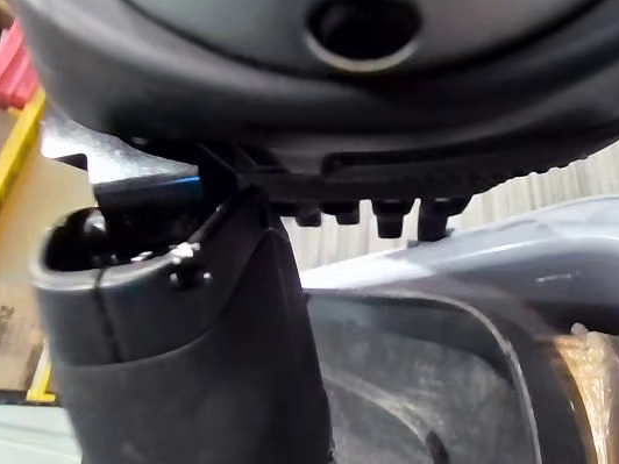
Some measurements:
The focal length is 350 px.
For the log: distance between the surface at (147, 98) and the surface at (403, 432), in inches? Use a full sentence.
Measured in 3D, the distance from the surface at (147, 98) to the surface at (403, 432) is 5.8 inches.
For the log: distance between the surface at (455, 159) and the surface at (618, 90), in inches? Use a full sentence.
Measured in 3D, the distance from the surface at (455, 159) to the surface at (618, 90) is 1.1 inches.
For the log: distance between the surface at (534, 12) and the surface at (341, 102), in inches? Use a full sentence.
Measured in 3D, the distance from the surface at (534, 12) to the surface at (341, 102) is 1.1 inches.
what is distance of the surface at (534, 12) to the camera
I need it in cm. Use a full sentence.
From where the picture was taken, the surface at (534, 12) is about 4.6 centimetres away.
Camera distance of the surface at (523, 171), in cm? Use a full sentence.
From where the picture was taken, the surface at (523, 171) is about 7.1 centimetres away.
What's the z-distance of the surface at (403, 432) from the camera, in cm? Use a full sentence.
Seen from the camera, the surface at (403, 432) lies at a depth of 14.0 centimetres.
